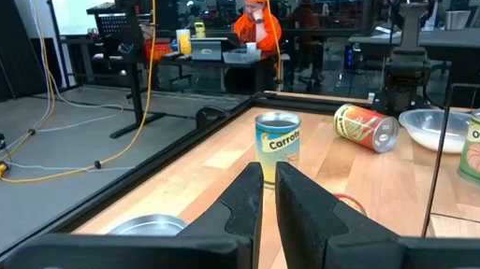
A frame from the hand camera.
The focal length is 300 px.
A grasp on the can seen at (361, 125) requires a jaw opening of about 0.065 m.
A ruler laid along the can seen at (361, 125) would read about 0.116 m.
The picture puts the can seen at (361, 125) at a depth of 0.558 m.
